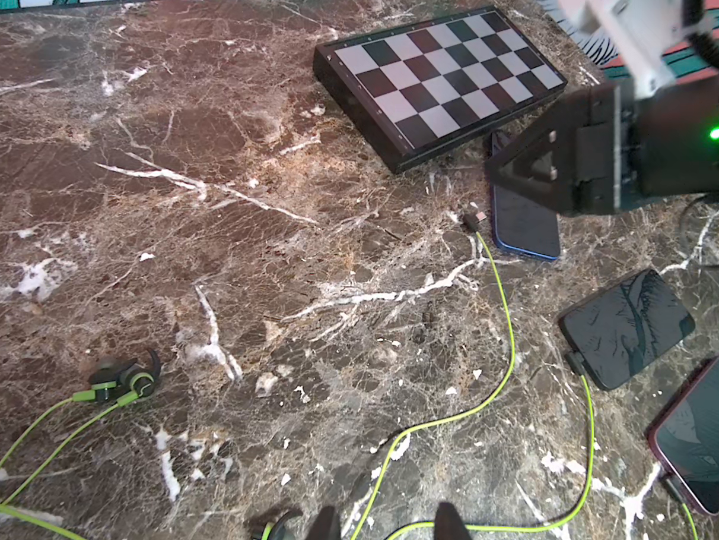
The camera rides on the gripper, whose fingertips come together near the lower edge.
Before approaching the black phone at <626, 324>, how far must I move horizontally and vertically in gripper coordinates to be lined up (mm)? right: 229mm and down: 105mm
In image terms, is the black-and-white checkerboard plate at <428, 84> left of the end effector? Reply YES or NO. NO
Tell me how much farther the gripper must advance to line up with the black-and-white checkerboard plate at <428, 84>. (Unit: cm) 39.9cm
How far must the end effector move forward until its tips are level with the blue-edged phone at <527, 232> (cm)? 31.7cm
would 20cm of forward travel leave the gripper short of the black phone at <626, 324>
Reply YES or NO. YES
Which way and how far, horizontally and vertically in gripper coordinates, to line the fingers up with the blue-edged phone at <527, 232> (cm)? right: 14.1cm and down: 3.7cm
